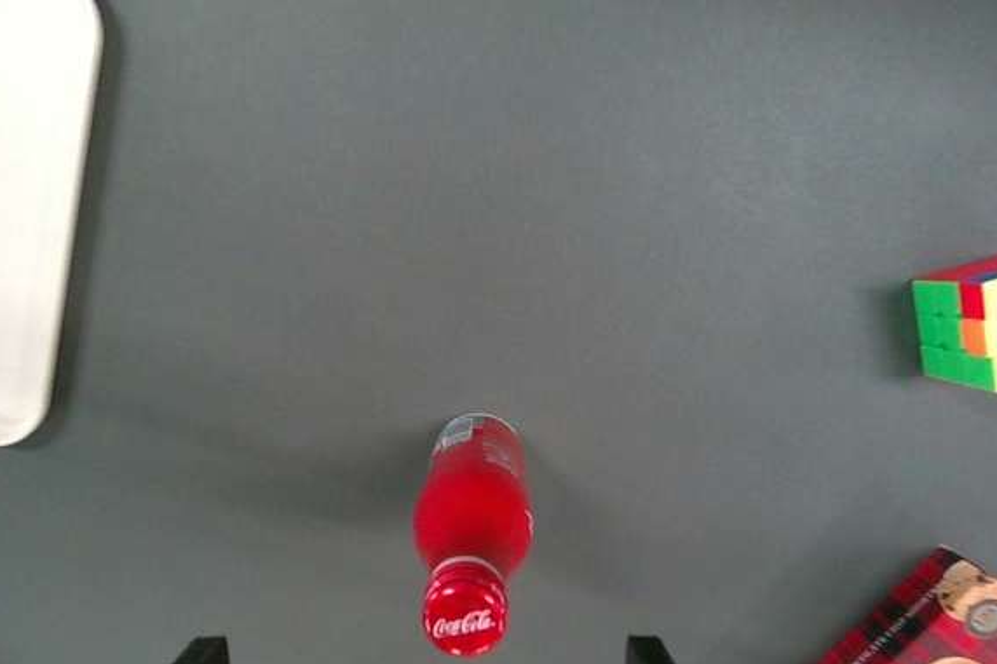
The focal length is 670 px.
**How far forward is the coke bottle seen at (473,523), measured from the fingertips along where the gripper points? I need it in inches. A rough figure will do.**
4 inches more.

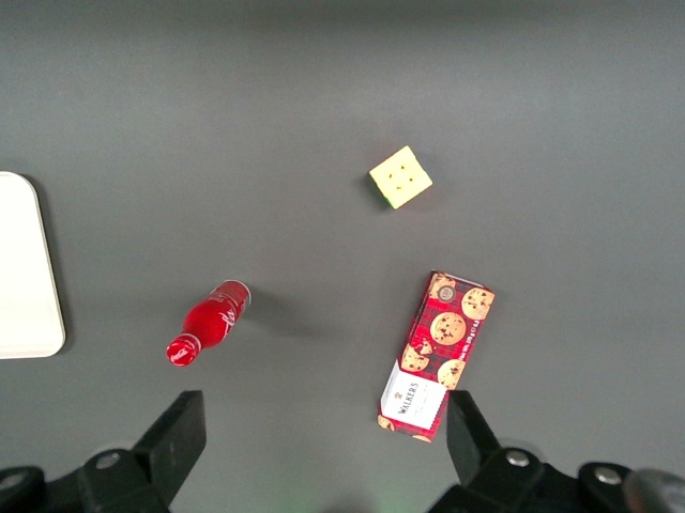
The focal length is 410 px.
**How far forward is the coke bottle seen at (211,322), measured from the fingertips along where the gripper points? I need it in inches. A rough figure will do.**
12 inches more.

